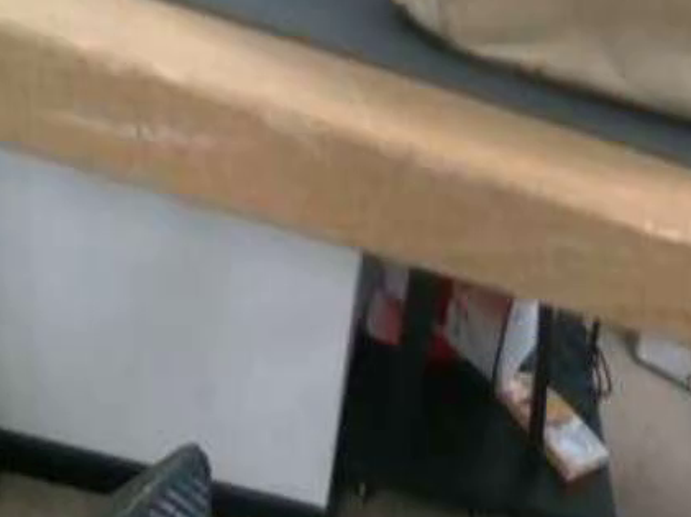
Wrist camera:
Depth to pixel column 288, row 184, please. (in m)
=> Close to 0.182 meters.
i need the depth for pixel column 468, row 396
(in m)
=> 1.257 meters from the camera.
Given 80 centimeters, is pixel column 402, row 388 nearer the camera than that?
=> nope
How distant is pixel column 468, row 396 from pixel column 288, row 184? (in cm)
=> I'd say 111.0 centimeters.
